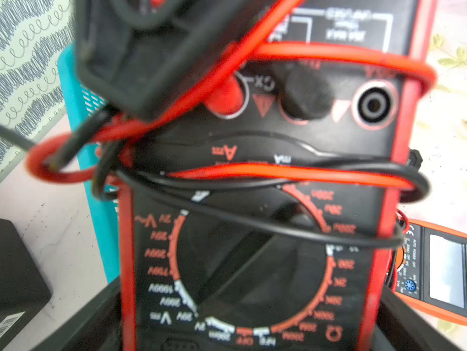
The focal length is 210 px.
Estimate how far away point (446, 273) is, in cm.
21.0
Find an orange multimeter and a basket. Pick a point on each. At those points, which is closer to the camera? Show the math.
Orange multimeter: pixel (442, 273), depth ≈ 21.0 cm
Basket: pixel (82, 101), depth ≈ 27.2 cm
Depths: 21.0 < 27.2
Answer: orange multimeter
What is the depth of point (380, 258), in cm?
6.1
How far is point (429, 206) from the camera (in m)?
0.274
